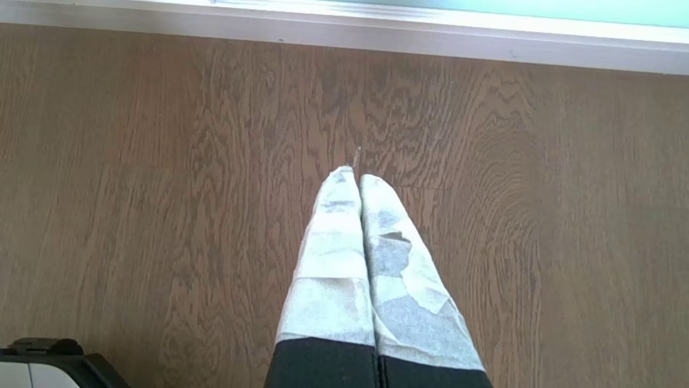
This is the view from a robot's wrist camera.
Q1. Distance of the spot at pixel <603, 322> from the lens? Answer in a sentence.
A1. It's roughly 66.2 cm from the lens.

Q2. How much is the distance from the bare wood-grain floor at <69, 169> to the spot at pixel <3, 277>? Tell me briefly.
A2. Around 17.8 cm.

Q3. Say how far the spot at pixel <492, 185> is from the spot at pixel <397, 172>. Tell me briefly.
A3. Close to 14.1 cm.

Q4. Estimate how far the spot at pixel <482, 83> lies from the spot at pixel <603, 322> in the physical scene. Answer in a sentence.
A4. My estimate is 38.9 cm.

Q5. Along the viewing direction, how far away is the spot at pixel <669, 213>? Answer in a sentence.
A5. It's about 70.3 cm away.

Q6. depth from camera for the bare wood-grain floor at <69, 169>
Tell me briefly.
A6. 65.5 cm or so.

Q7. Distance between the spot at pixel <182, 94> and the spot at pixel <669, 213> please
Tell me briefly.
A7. Estimated: 75.0 cm.

